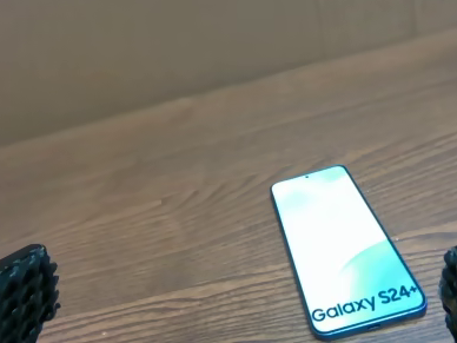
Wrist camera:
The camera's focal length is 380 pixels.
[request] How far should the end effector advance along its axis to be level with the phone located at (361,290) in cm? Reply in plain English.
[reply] Still 11.1 centimeters.
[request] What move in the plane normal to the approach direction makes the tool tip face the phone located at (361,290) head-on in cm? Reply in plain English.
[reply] Move the gripper 8.3 centimeters to the right and 13.5 centimeters down.
